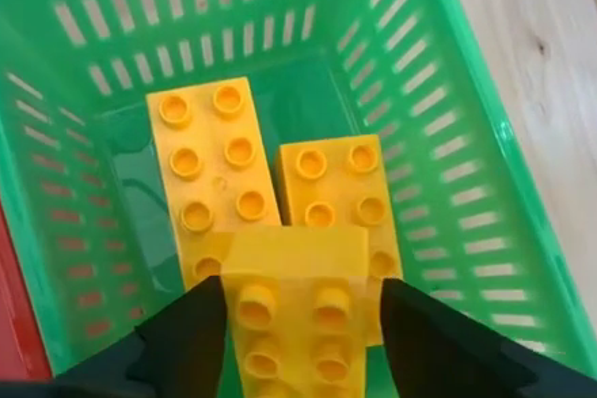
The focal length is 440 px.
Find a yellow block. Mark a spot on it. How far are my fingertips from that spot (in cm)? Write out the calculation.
Where the fingertips would meet: at (306, 297), depth ≈ 11.0 cm
Yellow block: at (293, 268), depth ≈ 9.5 cm
Ahead = object depth - fingertip depth = 9.5 - 11.0 = -1.5 cm
Right of the fingertips ≈ -0.4 cm
Down from the fingertips ≈ -0.9 cm
Straight-line distance = √(ahead² + right² + down²) = √((-1.5)² + (-0.4)² + (-0.9)²) = 1.8 cm
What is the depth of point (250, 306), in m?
0.096
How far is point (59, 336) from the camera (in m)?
0.092
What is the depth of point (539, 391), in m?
0.055
